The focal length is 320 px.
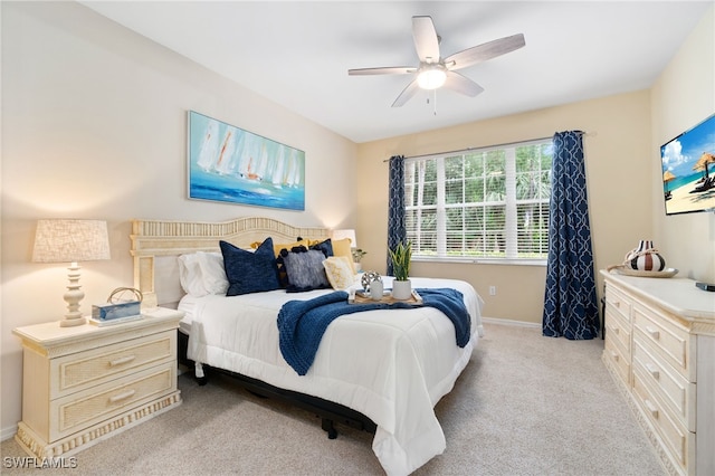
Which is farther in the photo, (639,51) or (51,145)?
(639,51)

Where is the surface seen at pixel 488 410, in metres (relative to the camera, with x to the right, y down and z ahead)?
(0.86, 1.13, 2.10)

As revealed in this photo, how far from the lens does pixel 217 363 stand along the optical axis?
2264 mm

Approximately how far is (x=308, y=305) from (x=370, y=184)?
139 inches

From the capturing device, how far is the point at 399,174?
4883 mm

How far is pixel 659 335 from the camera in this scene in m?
1.74

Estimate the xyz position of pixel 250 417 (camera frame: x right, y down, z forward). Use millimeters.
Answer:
(-680, 1143, 2051)

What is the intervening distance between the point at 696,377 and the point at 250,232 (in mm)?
3306

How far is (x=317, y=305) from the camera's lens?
6.57ft

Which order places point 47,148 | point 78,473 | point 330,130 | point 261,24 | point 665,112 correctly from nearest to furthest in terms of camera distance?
point 78,473 → point 47,148 → point 261,24 → point 665,112 → point 330,130

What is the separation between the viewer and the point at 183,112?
281cm

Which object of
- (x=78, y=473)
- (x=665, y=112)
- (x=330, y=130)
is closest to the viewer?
(x=78, y=473)

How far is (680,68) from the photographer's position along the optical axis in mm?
2713

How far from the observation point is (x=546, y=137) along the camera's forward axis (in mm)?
3953

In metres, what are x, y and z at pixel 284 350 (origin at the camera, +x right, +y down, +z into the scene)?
(-0.42, 0.65, 1.85)

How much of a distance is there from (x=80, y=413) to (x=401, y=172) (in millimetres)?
4279

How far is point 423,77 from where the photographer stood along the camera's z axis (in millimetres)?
2488

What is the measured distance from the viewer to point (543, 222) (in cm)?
403

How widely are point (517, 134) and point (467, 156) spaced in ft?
2.18

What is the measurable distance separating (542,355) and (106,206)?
12.8 feet

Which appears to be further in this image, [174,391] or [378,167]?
[378,167]

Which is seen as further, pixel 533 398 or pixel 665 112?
pixel 665 112

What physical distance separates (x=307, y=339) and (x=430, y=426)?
75 cm
